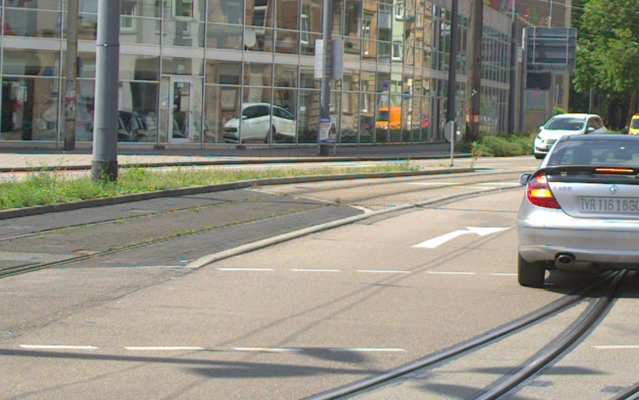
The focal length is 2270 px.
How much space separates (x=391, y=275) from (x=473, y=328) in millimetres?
3973

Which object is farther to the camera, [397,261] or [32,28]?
[32,28]

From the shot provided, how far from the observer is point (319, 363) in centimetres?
1330

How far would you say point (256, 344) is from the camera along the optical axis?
14187mm

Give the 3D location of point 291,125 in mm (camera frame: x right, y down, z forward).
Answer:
(-954, -2543, 77674)

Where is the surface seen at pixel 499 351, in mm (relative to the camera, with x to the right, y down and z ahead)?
(1136, 947, 14323)

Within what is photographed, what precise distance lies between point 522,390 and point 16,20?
55884 mm

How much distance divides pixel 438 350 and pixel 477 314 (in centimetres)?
240

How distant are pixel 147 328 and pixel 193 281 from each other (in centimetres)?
372

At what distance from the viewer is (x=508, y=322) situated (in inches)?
638

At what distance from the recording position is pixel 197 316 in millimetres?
15594

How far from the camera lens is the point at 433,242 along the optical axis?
79.6 feet

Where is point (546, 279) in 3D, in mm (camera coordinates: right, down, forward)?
(1976, 692, 19798)

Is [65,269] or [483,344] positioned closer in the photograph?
[483,344]

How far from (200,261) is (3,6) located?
157 ft

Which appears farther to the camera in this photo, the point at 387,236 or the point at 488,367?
the point at 387,236

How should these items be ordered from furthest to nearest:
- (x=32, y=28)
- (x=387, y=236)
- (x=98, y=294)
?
(x=32, y=28) → (x=387, y=236) → (x=98, y=294)

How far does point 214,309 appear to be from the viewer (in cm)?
1624

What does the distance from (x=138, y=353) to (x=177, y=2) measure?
6341cm

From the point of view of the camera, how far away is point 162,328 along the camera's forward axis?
14.7m

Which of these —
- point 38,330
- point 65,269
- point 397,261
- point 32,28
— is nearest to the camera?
point 38,330

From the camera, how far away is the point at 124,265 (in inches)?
763

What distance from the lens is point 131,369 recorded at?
12.7 metres
